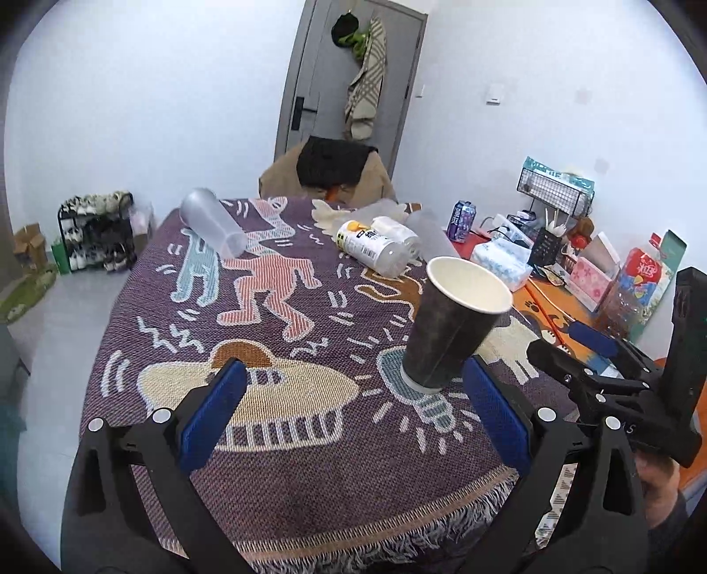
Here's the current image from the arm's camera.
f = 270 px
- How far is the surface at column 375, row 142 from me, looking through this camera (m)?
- 1.81 meters
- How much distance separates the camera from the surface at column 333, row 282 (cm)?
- 44 centimeters
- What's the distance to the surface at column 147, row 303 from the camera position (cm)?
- 29 centimeters
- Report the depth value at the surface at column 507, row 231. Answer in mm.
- 822 millimeters
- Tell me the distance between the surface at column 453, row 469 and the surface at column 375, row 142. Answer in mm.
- 2011 millimeters
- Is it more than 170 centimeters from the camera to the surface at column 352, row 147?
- no
